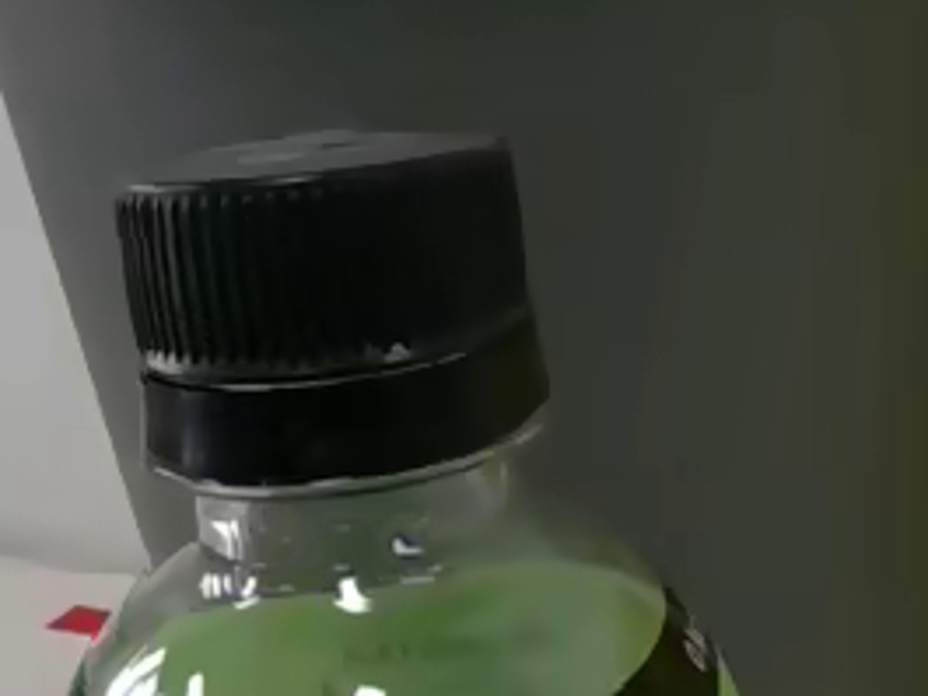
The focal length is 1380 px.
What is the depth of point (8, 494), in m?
0.550
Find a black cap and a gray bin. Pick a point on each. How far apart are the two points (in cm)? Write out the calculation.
Black cap: at (292, 309), depth ≈ 9.0 cm
Gray bin: at (775, 201), depth ≈ 19.8 cm
Offset across the image ≈ 5.8 cm
Depth offset = 19.8 - 9.0 = 10.8 cm
Total distance = √(offset across the image² + depth offset²) = √(5.8² + 10.8²) = 12.3 cm
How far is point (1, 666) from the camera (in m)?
0.483
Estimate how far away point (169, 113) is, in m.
0.193
